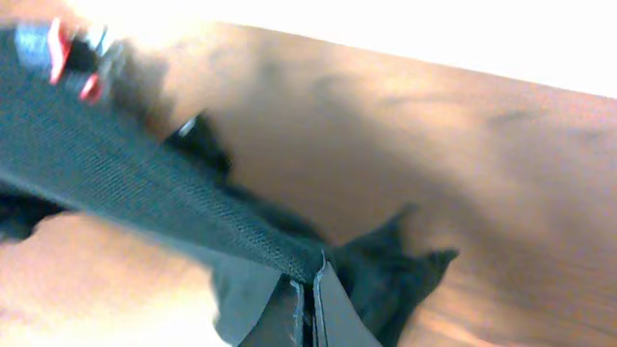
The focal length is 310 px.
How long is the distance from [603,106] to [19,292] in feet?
2.39

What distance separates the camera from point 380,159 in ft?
1.25

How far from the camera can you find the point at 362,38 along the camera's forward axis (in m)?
0.48

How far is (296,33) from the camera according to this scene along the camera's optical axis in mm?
518

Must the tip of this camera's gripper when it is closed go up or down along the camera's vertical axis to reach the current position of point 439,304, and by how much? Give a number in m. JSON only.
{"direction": "down", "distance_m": 0.090}

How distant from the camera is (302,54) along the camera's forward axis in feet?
1.61

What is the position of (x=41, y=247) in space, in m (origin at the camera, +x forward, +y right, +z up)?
(0.399, -0.340, -0.097)

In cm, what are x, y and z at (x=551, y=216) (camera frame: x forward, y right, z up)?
(31.6, 25.1, -4.5)

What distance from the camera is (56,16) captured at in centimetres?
68.0

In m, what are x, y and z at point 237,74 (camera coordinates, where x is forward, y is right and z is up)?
(0.494, -0.108, 0.154)

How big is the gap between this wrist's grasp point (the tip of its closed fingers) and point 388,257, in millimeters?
249

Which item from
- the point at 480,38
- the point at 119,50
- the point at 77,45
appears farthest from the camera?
the point at 119,50

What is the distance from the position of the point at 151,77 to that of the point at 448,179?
48.8 centimetres

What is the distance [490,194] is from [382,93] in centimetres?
18.5

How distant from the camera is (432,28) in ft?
1.34

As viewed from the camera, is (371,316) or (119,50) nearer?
(371,316)

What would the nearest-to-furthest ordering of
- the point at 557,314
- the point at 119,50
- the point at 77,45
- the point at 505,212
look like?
1. the point at 557,314
2. the point at 505,212
3. the point at 77,45
4. the point at 119,50

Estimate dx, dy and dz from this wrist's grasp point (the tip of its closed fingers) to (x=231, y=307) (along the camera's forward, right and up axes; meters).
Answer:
(0.227, -0.076, -0.105)

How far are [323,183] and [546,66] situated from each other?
12.20 inches

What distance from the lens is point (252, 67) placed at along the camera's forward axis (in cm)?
49.6

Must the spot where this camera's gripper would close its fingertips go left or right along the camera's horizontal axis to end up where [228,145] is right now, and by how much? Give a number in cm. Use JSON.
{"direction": "left", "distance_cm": 10.6}

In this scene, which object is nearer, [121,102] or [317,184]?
[317,184]

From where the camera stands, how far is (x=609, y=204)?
0.31 metres

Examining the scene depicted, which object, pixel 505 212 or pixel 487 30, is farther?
pixel 487 30

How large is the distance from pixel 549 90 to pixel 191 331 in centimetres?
50.4

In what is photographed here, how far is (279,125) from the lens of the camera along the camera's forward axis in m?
0.43

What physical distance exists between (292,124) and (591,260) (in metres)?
0.35
